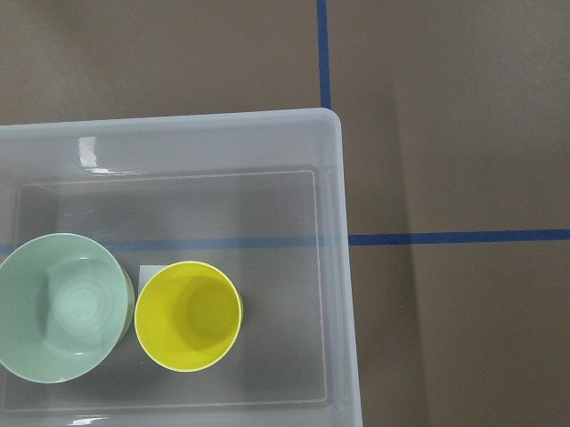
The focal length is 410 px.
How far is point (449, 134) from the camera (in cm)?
40.1
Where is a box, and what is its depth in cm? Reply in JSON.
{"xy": [238, 191], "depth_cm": 39.7}
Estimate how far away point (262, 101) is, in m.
0.415
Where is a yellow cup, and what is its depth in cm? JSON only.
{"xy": [189, 311], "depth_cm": 37.4}
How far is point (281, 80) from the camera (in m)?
0.418
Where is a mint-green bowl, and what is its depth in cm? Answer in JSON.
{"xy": [66, 291], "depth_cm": 38.4}
